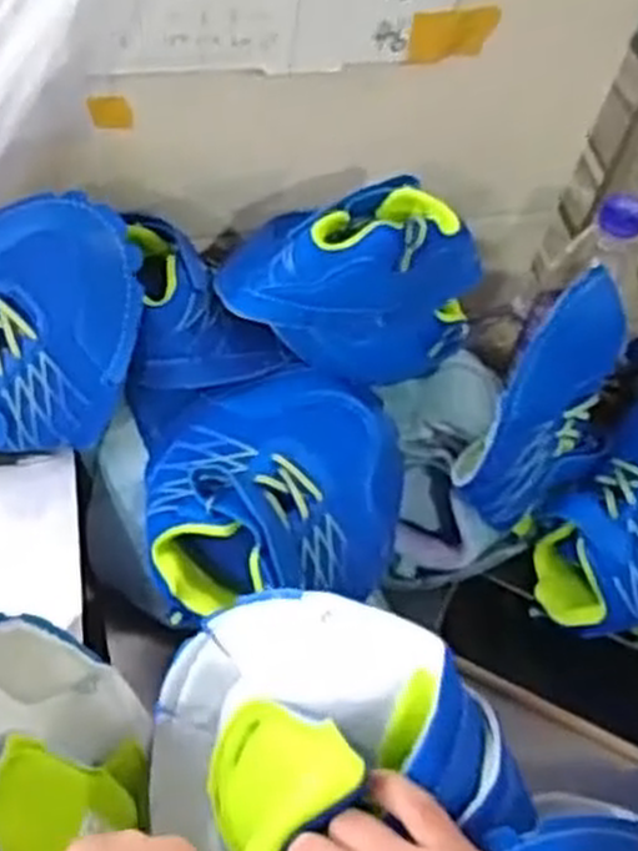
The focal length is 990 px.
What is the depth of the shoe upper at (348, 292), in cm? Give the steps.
Edges: (214, 279), (481, 279)
Physical span ≈ 17.0 cm
Span in pixels = 481 - 214 = 267 px
Distance from the camera = focal length · physical span / span in pixels = 990 · 17.0 / 267 = 63.0 cm
